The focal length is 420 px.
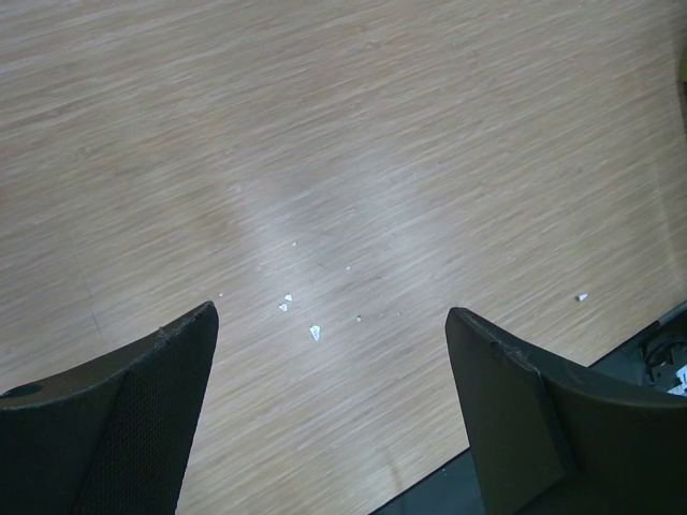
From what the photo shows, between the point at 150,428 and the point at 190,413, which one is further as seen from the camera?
the point at 190,413

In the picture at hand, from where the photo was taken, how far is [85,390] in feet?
0.25

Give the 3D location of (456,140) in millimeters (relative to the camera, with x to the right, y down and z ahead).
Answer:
(118, -126, 442)

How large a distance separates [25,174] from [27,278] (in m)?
0.08

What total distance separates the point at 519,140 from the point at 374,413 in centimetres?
34.1

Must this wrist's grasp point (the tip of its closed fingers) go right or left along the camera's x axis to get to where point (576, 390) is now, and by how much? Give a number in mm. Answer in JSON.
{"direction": "right", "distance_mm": 44}

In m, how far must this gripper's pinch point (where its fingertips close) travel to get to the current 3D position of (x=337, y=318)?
0.28

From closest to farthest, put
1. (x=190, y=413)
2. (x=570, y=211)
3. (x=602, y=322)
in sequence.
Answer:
(x=190, y=413) < (x=570, y=211) < (x=602, y=322)

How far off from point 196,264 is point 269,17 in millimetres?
227

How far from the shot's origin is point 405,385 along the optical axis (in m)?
0.46

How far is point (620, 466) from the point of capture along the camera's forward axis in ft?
0.20

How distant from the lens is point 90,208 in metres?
0.34

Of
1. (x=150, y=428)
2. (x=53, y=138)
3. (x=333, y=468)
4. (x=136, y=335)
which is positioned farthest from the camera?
(x=333, y=468)

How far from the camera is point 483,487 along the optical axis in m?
0.12

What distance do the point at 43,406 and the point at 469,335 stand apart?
103 millimetres

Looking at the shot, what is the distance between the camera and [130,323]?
1.190ft

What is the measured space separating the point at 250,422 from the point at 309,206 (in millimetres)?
217

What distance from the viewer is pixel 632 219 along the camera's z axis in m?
0.54

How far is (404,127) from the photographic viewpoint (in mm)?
421

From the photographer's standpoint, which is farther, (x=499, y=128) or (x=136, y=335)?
(x=499, y=128)

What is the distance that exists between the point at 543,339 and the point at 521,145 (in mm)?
236

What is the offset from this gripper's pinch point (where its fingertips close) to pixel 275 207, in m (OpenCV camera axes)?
(-0.061, -0.067, 0.241)

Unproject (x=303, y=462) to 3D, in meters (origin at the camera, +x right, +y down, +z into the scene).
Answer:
(-0.043, 0.210, 0.433)

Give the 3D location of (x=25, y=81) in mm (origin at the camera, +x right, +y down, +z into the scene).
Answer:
(-243, -136, 317)

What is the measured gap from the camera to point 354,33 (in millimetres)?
394

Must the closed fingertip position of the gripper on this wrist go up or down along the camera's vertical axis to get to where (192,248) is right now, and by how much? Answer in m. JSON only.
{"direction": "up", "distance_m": 0.028}

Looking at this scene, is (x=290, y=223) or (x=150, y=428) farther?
(x=290, y=223)
